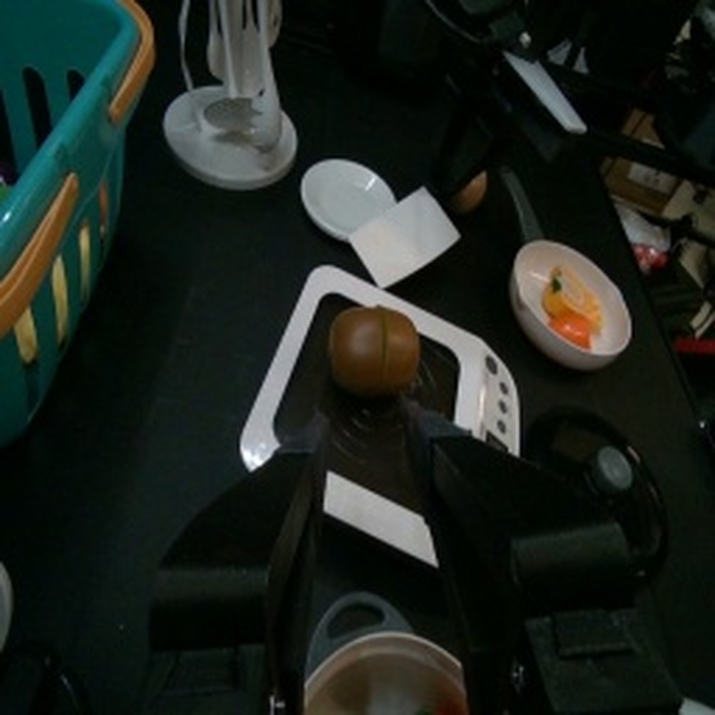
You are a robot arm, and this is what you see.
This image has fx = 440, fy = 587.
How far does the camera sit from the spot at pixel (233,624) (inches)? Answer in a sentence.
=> The estimated depth of the spot at pixel (233,624) from the camera is 2.7in.
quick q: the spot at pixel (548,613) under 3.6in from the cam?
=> yes
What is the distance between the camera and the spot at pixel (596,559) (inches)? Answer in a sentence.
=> The spot at pixel (596,559) lies at roughly 2.8in from the camera.
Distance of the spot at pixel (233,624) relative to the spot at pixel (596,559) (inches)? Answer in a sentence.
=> From the spot at pixel (596,559) to the spot at pixel (233,624) it is 2.3in.
